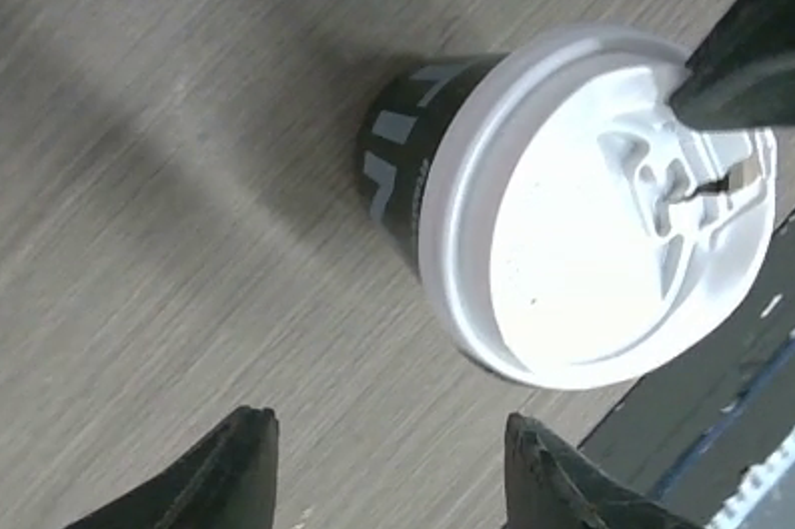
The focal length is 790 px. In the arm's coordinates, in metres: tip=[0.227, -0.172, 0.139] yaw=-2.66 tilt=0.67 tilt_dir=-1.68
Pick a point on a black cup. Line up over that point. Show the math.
Black cup: at (411, 115)
Going straight down, the gripper lands at: (236, 265)
Gap right in the image ~ 0.041 m
Gap up in the image ~ 0.051 m
Image right, in the arm's axes = (cos(yaw), sin(yaw)) = (cos(-2.66), sin(-2.66)) = (-0.886, -0.463)
Image up, in the arm's axes = (-sin(yaw), cos(yaw)) = (0.463, -0.886)
Move = gap right * image right + gap up * image up = 0.041 * (-0.886, -0.463) + 0.051 * (0.463, -0.886) = (-0.013, -0.064) m
Goal = tip + move = (0.227, -0.172) + (-0.013, -0.064) = (0.214, -0.236) m
Distance to move = sqrt((-0.013)**2 + (-0.064)**2) = 0.065 m
Lined up before the move (within 0.02 m)? 0.065 >= 0.02, so no
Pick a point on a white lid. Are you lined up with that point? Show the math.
White lid: at (615, 225)
Going straight down, the gripper lands at: (236, 265)
Gap right in the image ~ 0.065 m
Gap up in the image ~ 0.029 m
Image right, in the arm's axes = (cos(yaw), sin(yaw)) = (cos(-2.66), sin(-2.66)) = (-0.886, -0.463)
Image up, in the arm's axes = (-sin(yaw), cos(yaw)) = (0.463, -0.886)
Move = gap right * image right + gap up * image up = 0.065 * (-0.886, -0.463) + 0.029 * (0.463, -0.886) = (-0.044, -0.056) m
Goal = tip + move = (0.227, -0.172) + (-0.044, -0.056) = (0.183, -0.228) m
Distance to move = sqrt((-0.044)**2 + (-0.056)**2) = 0.071 m
Lined up (within 0.02 m)? 0.071 >= 0.02, so no
